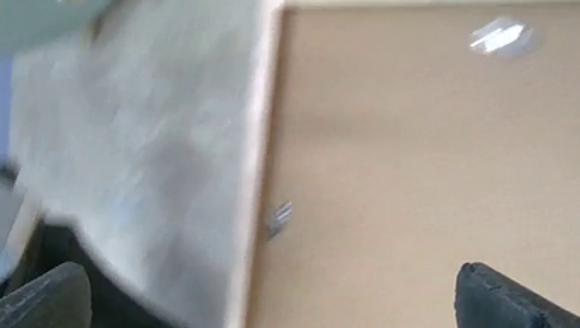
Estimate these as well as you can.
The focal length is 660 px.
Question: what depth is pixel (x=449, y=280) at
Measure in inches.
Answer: 11.6 inches

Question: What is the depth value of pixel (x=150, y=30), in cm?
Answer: 47.3 centimetres

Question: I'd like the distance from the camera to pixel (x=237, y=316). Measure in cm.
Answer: 38.1 centimetres

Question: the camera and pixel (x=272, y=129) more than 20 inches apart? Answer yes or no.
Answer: no

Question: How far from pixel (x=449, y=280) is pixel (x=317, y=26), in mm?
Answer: 151 millimetres

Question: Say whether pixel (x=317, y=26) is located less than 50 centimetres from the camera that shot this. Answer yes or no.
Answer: yes

